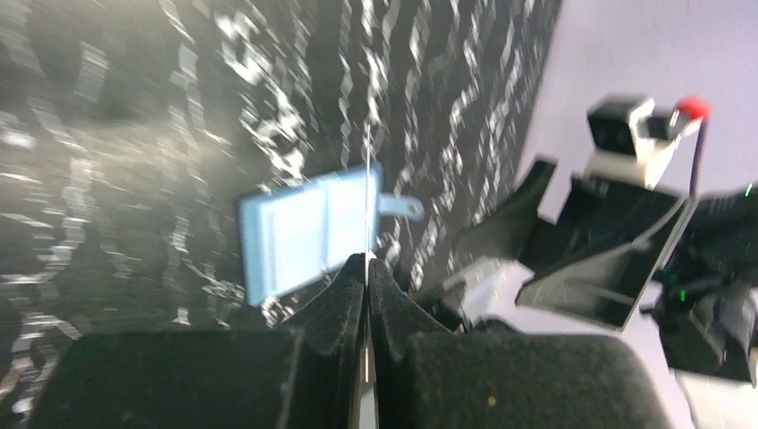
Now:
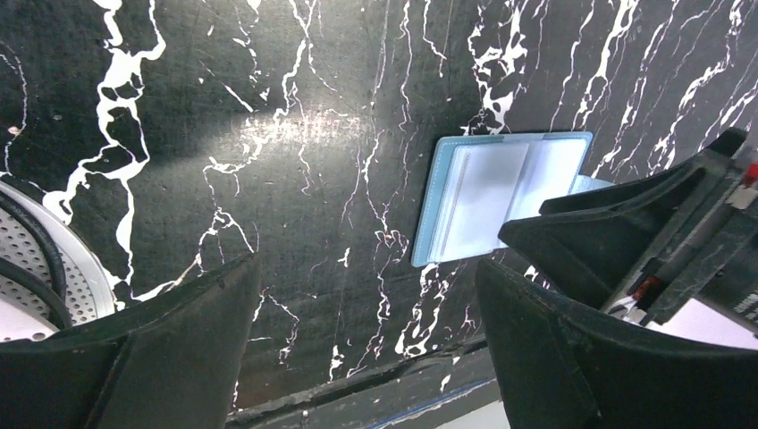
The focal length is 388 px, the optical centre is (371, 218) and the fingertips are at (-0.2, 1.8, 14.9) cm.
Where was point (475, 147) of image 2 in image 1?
[275, 203]
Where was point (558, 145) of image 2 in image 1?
[352, 179]
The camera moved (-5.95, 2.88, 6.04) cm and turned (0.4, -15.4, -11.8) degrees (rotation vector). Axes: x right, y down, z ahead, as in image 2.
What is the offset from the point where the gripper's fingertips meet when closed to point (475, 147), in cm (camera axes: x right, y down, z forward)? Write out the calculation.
Same point in image 1: (275, 203)
Lens distortion: small
With the camera's turn undone = (275, 203) rotated by (-0.4, 15.4, 11.8) degrees = (385, 198)
Parallax in x = 385 − 475 = -90 px
Pixels from centre = 385 − 371 = 14 px
Depth = (focal length × move right − pixels from centre × move ahead) / parallax = (388 × (-5.95) − 14 × 6.04) / (-90) = (-2308.6 − 84.56) / (-90) = -2393.16 / (-90) = 26.6 cm
Right of the camera = (x − centre x) × depth / focal length = (475 − 371) × 26.6 / 388 = 7.1 cm
Down from the camera = (y − centre y) × depth / focal length = (147 − 218) × 26.6 / 388 = -4.9 cm
From the fingertips = (right, down, depth) − fingertips = (7.1, -4.9, 26.6) − (-0.2, 1.8, 14.9) = (7.3, -6.7, 11.7) cm
Between the fingers? no
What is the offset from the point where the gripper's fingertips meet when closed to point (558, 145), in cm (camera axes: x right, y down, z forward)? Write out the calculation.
Same point in image 1: (352, 179)
Lens distortion: small
With the camera's turn undone = (352, 179) rotated by (-0.4, 15.4, 11.8) degrees = (465, 189)
Parallax in x = 465 − 558 = -93 px
Pixels from centre = 465 − 371 = 94 px
Depth = (focal length × move right − pixels from centre × move ahead) / parallax = (388 × (-5.95) − 94 × 6.04) / (-93) = (-2308.6 − 567.76) / (-93) = -2876.36 / (-93) = 30.9 cm
Right of the camera = (x − centre x) × depth / focal length = (558 − 371) × 30.9 / 388 = 14.9 cm
Down from the camera = (y − centre y) × depth / focal length = (145 − 218) × 30.9 / 388 = -5.8 cm
From the fingertips = (right, down, depth) − fingertips = (14.9, -5.8, 30.9) − (-0.2, 1.8, 14.9) = (15.1, -7.6, 16.0) cm
Between the fingers? no
